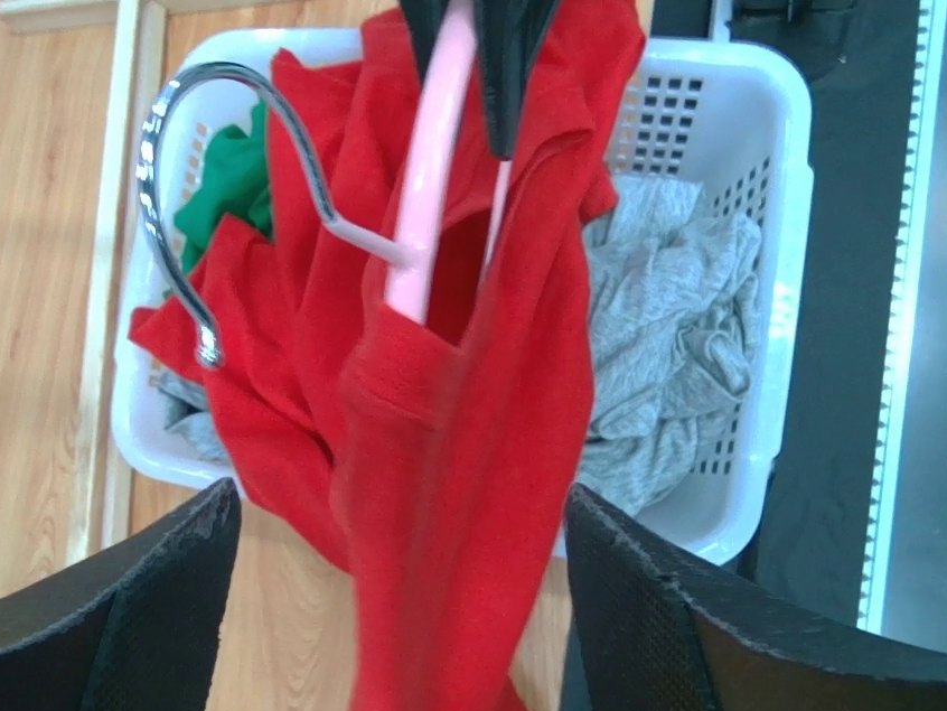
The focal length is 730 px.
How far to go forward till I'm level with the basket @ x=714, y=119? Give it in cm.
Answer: 29.2 centimeters
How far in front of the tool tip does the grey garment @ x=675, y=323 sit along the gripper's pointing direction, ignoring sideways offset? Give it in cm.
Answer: 16.9 centimeters
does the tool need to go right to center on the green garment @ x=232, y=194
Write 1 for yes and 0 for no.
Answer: 0
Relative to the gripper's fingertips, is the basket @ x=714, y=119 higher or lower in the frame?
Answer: Higher
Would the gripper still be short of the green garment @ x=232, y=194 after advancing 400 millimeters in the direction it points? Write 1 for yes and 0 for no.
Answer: 0
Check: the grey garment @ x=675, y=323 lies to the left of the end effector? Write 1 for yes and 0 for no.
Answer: 0
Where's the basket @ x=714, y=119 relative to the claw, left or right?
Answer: Right
